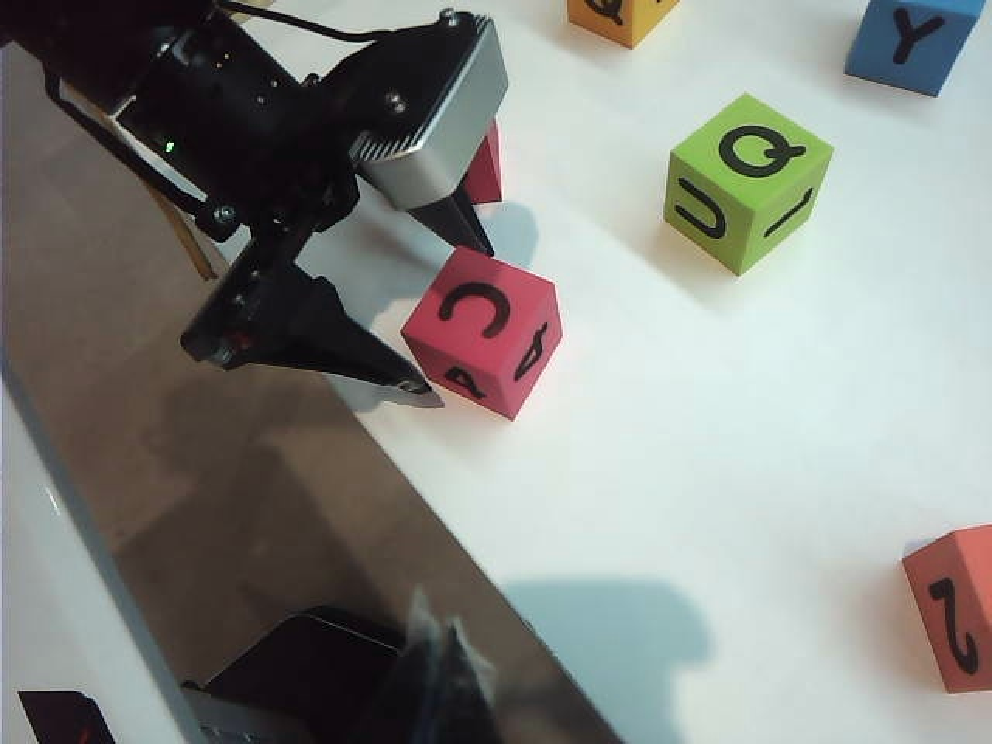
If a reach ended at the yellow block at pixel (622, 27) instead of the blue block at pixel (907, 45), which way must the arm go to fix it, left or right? right
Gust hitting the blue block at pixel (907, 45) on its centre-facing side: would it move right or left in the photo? right
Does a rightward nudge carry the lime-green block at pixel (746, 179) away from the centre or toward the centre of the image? away from the centre
